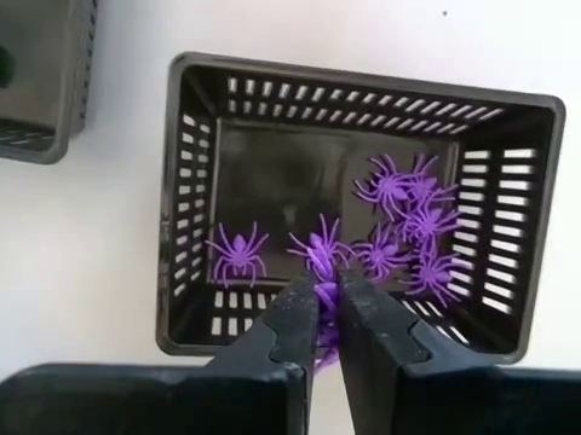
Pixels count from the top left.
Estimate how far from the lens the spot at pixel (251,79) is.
Roughly 14.6 cm from the viewpoint.
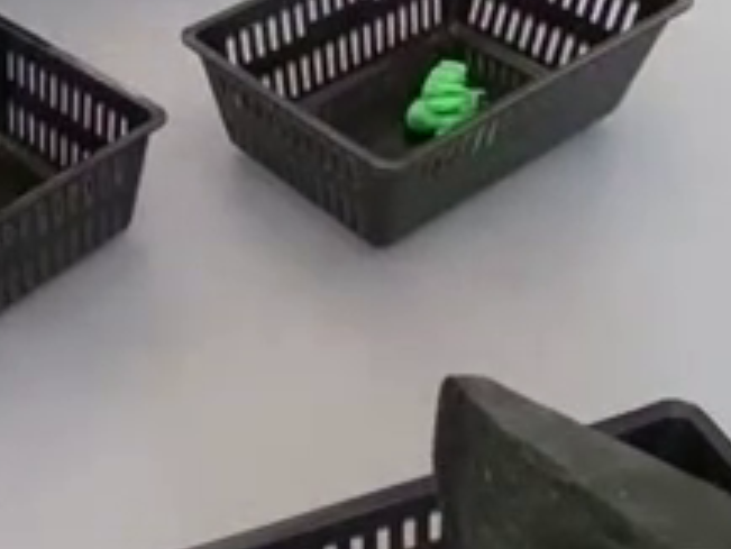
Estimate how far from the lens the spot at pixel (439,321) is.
Roughly 38.6 cm from the viewpoint.
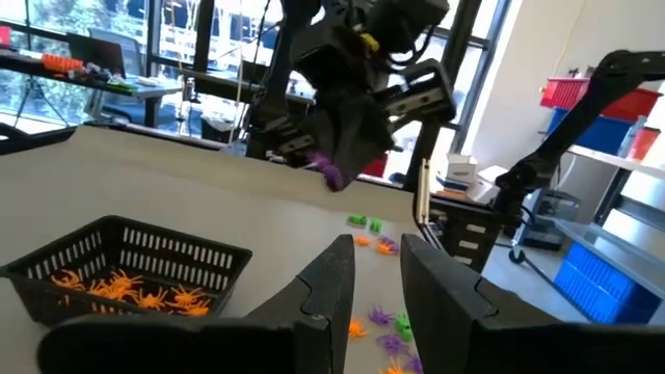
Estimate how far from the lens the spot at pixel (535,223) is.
Roughly 301.0 cm from the viewpoint.
